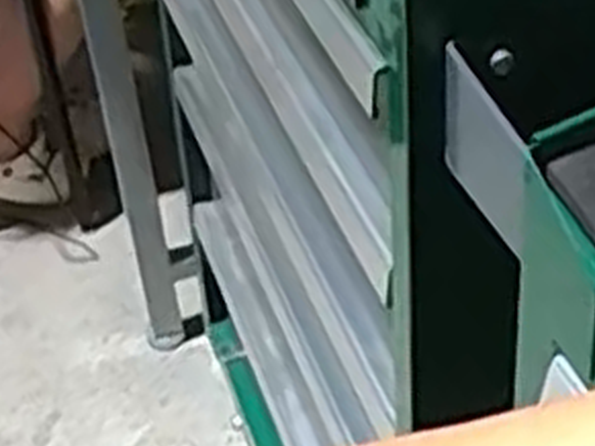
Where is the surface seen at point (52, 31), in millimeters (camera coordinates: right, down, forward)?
(-313, -246, 1637)

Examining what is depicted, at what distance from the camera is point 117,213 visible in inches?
71.37

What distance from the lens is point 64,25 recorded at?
1628 mm

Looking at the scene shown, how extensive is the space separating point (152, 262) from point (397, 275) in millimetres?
1093

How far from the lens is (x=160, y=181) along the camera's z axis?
1.601m

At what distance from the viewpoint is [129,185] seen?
162.4 centimetres

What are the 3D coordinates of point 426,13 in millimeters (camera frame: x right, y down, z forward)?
(49, -79, 466)

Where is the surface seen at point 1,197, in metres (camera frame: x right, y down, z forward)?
(-0.429, -0.037, 1.865)

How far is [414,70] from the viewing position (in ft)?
1.573

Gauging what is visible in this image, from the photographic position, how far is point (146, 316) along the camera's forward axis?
1629 mm

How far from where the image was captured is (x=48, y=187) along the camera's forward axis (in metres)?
1.883

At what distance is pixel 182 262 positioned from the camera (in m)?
1.578

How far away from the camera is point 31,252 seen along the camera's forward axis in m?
1.880
